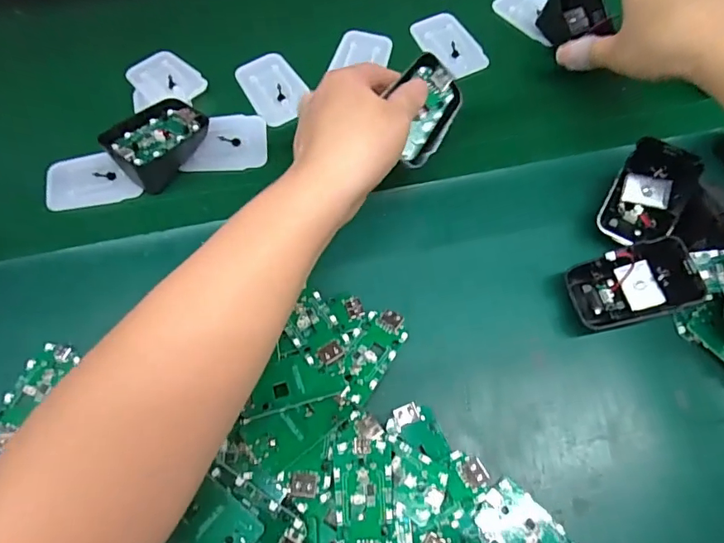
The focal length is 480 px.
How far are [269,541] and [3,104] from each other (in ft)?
4.404

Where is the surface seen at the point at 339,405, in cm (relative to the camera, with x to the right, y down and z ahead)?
(-1.3, 7.7, 27.6)

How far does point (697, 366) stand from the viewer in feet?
0.980

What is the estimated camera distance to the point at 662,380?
29.8cm

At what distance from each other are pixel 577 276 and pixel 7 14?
4.643 feet

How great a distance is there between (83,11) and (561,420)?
4.965ft

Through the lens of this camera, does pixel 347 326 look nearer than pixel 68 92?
Yes

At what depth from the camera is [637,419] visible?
0.289 m

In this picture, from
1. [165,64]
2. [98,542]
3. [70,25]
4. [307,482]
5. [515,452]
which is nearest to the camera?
[98,542]

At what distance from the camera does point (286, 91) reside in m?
0.388

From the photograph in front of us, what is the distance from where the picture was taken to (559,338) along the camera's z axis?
299mm

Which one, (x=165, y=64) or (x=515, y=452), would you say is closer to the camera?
(x=515, y=452)

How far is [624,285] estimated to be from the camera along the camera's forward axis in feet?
0.987

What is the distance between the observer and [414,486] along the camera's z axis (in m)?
0.265

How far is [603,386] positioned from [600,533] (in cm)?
8.1

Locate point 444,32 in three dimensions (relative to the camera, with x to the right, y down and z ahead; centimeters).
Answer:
(7.1, -20.4, 41.0)

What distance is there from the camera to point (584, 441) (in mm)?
283

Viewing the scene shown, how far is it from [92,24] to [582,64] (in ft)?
4.568

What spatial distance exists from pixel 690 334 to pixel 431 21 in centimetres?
31.5

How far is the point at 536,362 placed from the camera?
0.968 feet

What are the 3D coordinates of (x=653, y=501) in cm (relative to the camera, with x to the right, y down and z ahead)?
(16.8, 13.2, 27.7)

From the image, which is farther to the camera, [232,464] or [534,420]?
[534,420]

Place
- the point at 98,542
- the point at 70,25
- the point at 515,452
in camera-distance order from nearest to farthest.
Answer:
the point at 98,542 → the point at 515,452 → the point at 70,25
